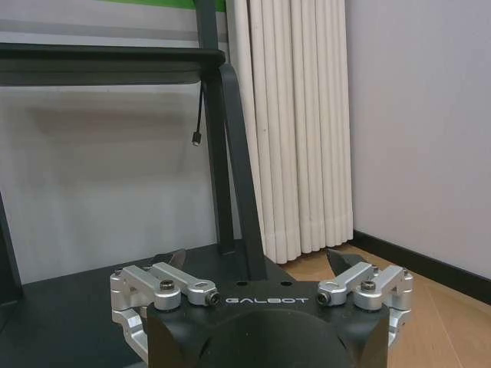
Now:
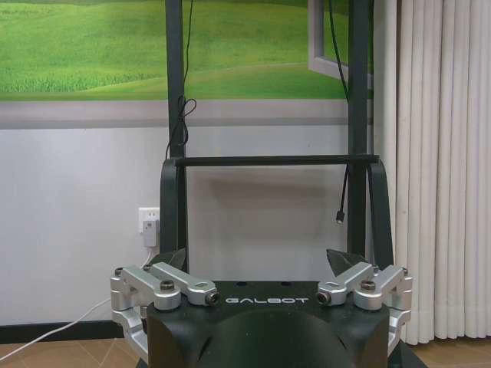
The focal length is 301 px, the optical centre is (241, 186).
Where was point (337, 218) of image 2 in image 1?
[194, 140]
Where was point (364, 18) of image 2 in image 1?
out of view
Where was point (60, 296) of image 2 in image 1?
out of view
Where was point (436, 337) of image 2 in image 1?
[302, 253]
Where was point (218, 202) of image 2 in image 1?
[45, 137]
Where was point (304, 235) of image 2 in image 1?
[166, 171]
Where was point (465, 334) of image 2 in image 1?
[326, 245]
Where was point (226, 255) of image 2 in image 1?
[68, 205]
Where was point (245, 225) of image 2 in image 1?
[89, 164]
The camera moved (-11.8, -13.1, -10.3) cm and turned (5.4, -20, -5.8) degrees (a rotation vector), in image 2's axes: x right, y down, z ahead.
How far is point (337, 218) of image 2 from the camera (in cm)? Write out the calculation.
Same point in image 1: (194, 140)
Lens distortion: small
With the camera's turn undone = (194, 140) rotated by (-5.4, 20, 5.8) degrees = (304, 170)
Parallax in y = 170 − 218 = -48 px
Pixels from centre = 170 − 186 = -16 px
Depth = (focal length × move down − pixels from centre × move ahead) ÷ parallax = (301 × (-13.1) − (-16) × (-10.3)) ÷ (-48) = (-3943.1 − 164.8) ÷ (-48) = -4107.9 ÷ (-48) = 85.6 cm
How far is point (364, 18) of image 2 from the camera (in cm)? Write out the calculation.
Same point in image 1: out of view, so can't triangulate
Estimated depth ≈ 81.9 cm
